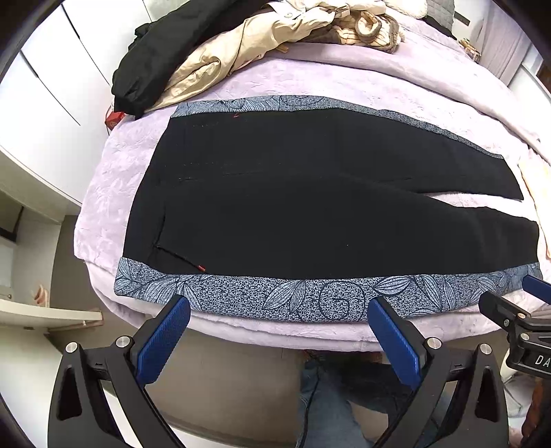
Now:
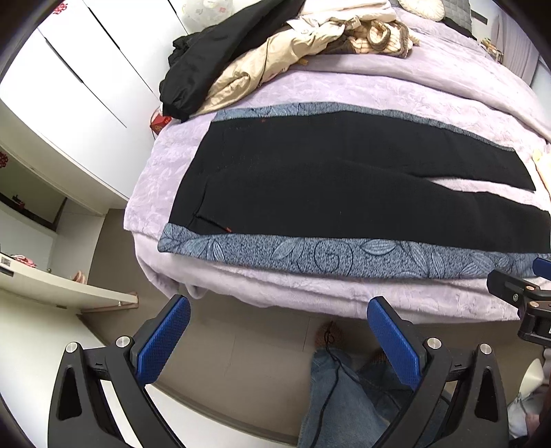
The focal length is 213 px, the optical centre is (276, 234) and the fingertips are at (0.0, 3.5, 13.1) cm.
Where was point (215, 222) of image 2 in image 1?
[181, 257]
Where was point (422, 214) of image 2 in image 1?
[433, 241]
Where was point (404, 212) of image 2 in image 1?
[416, 240]
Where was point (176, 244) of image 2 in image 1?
[136, 287]
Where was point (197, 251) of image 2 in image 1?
[165, 298]
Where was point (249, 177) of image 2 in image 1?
[222, 194]
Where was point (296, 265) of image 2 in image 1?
[297, 315]
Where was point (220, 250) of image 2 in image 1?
[194, 297]
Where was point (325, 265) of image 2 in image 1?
[333, 312]
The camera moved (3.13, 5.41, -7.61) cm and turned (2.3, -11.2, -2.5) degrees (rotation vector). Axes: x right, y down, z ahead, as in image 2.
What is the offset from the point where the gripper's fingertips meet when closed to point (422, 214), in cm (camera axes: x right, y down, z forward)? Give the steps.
Match in image 1: (433, 241)
Lens distortion: too large to triangulate
Depth: about 24.7 cm
Right of the camera: about 20.5 cm
Down from the camera: about -2.7 cm
From the fingertips = (right, down, depth) - fingertips = (20.5, -2.7, 24.7) - (0.0, 3.5, 13.1) = (20.5, -6.2, 11.6) cm
Would the fingertips close on that exact spot? no
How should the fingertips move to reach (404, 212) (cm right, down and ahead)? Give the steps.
Match in image 1: (416, 240)
Lens distortion: too large to triangulate
Depth: about 25.3 cm
Right of the camera: about 17.7 cm
Down from the camera: about -3.0 cm
From the fingertips = (right, down, depth) - fingertips = (17.7, -3.0, 25.3) - (0.0, 3.5, 13.1) = (17.7, -6.5, 12.2) cm
Would the fingertips close on that exact spot? no
